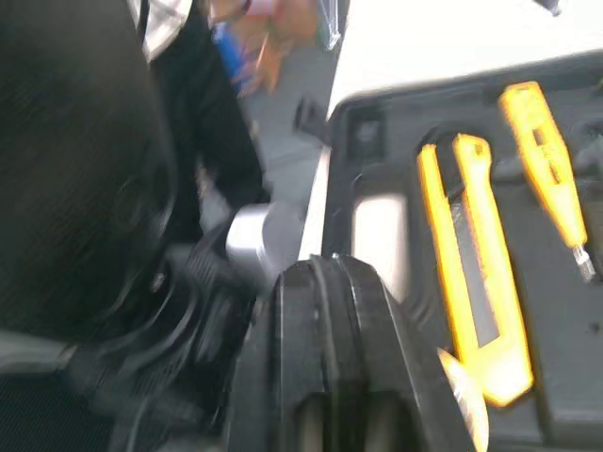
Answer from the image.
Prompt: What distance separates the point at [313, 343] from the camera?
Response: 61 millimetres

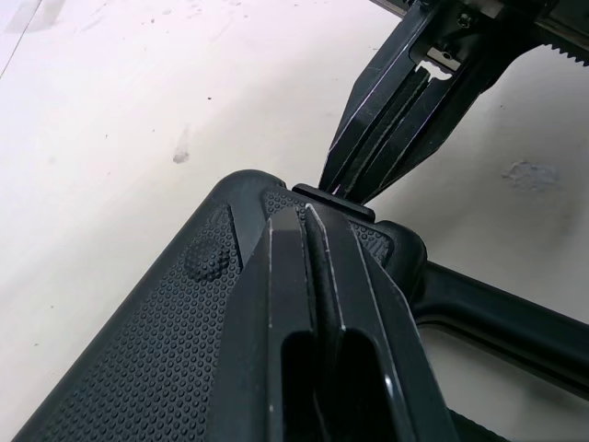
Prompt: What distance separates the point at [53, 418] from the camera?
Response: 86 millimetres

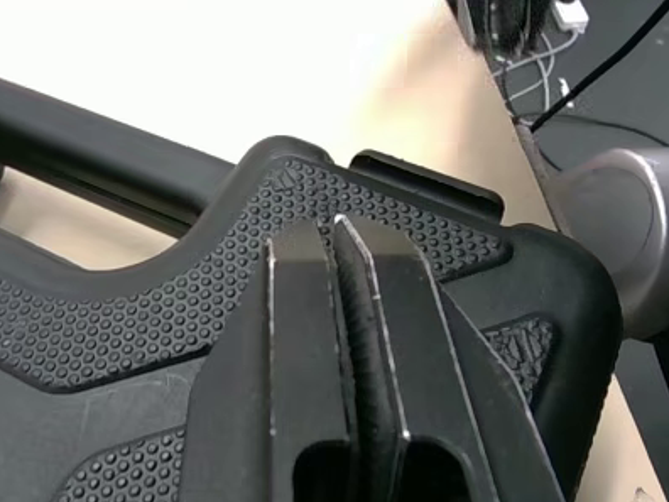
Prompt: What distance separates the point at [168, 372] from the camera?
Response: 98 millimetres

